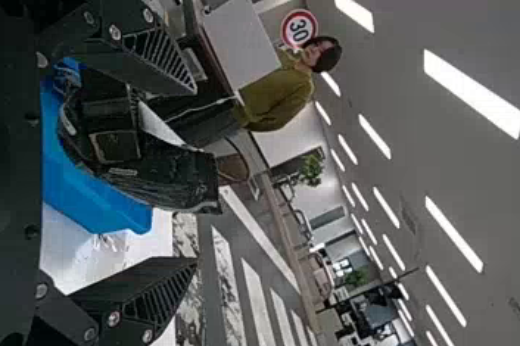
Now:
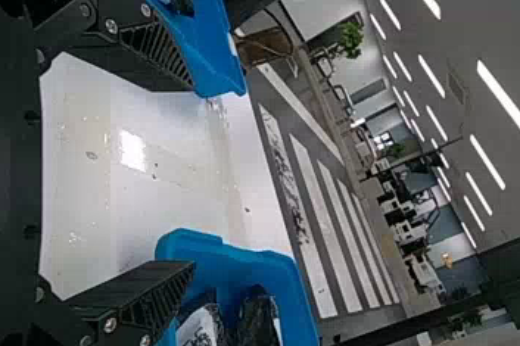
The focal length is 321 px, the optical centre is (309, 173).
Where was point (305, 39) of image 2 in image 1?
[270, 165]
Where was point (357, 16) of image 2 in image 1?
[319, 150]
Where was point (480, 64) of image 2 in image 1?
[428, 199]
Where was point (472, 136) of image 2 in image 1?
[428, 267]
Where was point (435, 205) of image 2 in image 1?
[397, 342]
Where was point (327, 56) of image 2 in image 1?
[289, 182]
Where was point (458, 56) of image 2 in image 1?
[409, 191]
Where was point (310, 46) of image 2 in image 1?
[273, 172]
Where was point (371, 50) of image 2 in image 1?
[331, 180]
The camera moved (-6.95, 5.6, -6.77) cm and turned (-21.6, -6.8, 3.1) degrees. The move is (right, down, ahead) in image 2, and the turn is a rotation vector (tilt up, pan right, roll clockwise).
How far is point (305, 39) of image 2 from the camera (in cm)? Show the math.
Match in image 1: (270, 165)
Lens distortion: small
Corrected for the turn = (270, 165) rotated by (21.6, 6.8, -3.1) degrees = (303, 38)
Shift in x = 303 - 305 = -2 px, too small to triangulate
Depth by eye ≈ 912.2 cm
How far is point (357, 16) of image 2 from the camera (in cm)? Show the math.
Match in image 1: (319, 150)
Lens distortion: small
Corrected for the turn = (319, 150) rotated by (21.6, 6.8, -3.1) degrees = (356, 16)
Shift in x = 356 - 357 = -1 px, too small to triangulate
Depth by eye ≈ 888.0 cm
